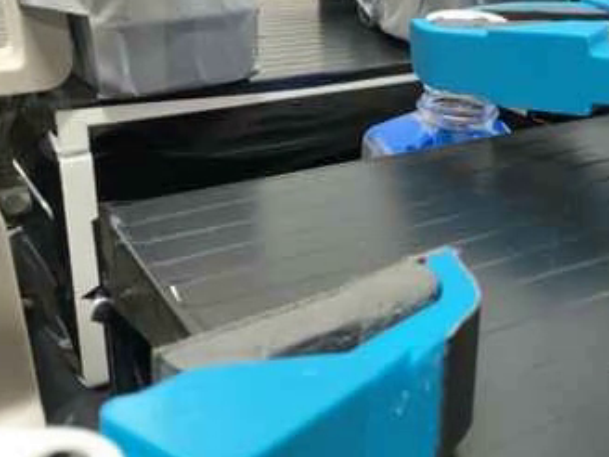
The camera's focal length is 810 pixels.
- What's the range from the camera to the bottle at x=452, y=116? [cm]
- 36.9cm.
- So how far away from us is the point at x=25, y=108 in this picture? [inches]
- 15.8in.
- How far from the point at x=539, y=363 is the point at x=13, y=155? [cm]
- 31.2cm.
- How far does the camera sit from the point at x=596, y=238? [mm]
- 255mm.
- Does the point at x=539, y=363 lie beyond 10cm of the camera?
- Yes.
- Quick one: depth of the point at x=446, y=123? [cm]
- 37.0cm.
